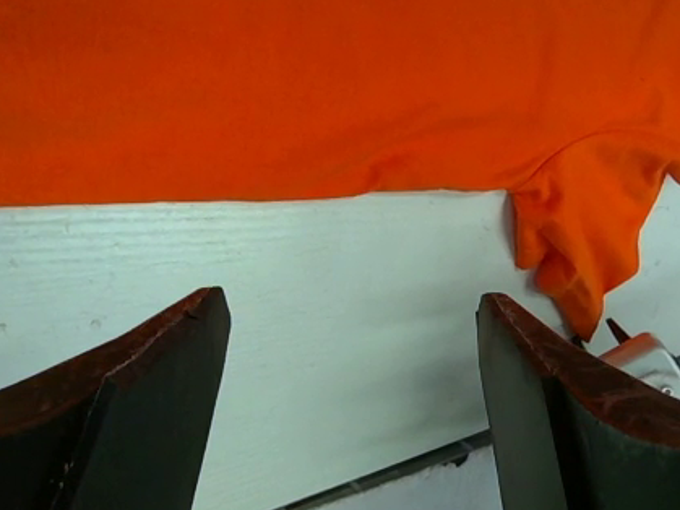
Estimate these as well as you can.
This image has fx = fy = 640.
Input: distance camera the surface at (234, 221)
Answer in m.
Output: Approx. 0.292 metres
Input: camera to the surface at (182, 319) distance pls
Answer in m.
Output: Approx. 0.124 metres
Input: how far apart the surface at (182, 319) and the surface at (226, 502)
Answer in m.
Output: Approx. 0.254 metres
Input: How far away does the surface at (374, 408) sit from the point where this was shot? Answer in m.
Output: Approx. 0.384 metres
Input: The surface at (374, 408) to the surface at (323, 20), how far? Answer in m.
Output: Approx. 0.224 metres
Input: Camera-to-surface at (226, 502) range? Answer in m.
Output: Approx. 0.346 metres
